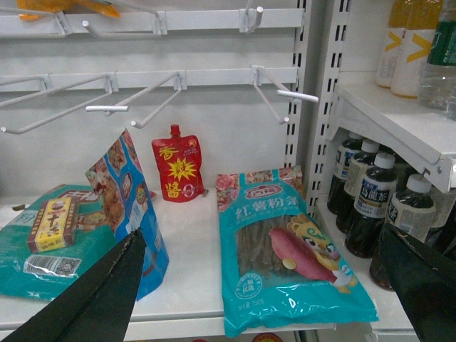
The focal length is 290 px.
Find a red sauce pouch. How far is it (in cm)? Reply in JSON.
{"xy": [179, 172], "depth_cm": 62.2}
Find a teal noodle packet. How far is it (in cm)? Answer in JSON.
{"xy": [285, 264], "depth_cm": 42.4}
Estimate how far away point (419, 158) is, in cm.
32.4
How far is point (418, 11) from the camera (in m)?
0.432
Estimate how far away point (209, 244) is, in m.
0.531
